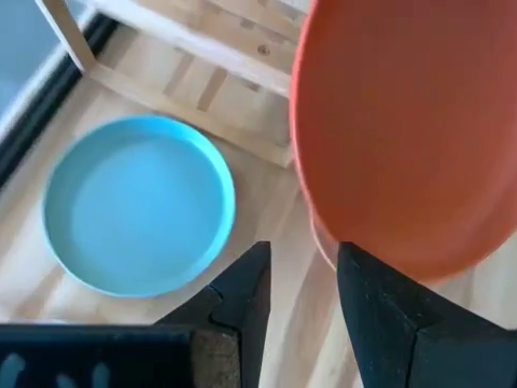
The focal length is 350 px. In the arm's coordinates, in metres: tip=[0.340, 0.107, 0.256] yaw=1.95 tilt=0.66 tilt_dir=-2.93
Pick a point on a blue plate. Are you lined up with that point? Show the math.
Blue plate: pixel (139, 208)
Where the gripper would land if lowered vertically: (254, 291)
Error right in the image ≈ -0.123 m
Error up in the image ≈ 0.083 m
Image right, in the arm's axes = (cos(yaw), sin(yaw)) = (cos(1.95), sin(1.95)) = (-0.370, 0.929)
Image up, in the arm's axes = (-sin(yaw), cos(yaw)) = (-0.929, -0.370)
Move = error right × image right + error up × image up = -0.123 × (-0.370, 0.929) + 0.083 × (-0.929, -0.370) = (-0.032, -0.145) m
Goal = tip + move = (0.340, 0.107) + (-0.032, -0.145) = (0.308, -0.038) m
Distance to move = √((-0.032)² + (-0.145)²) = 0.148 m
Lined up (within 0.02 m)? 0.148 ≥ 0.02, so no
